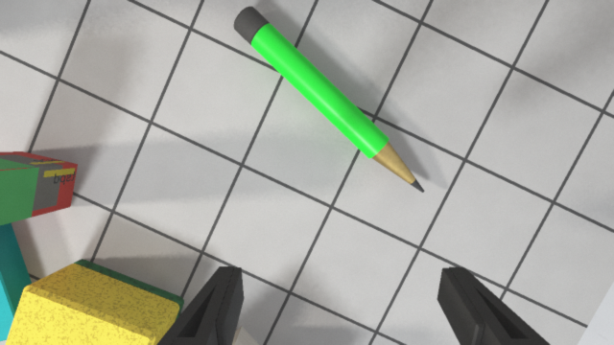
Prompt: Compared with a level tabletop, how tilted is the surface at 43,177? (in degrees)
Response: 90°

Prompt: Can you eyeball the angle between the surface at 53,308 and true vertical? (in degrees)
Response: 90°

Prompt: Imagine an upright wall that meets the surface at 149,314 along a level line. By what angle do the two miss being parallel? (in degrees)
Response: 0°

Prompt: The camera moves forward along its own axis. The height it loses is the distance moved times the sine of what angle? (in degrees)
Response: 85°

